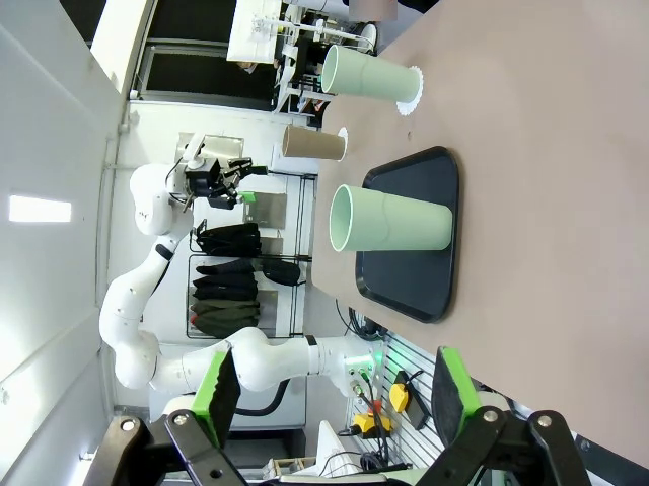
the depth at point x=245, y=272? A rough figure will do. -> 3.98 m
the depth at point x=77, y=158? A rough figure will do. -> 2.71 m
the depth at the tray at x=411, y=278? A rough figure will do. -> 0.60 m
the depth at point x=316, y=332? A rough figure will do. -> 4.00 m
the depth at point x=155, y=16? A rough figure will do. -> 3.68 m
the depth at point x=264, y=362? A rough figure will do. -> 0.91 m
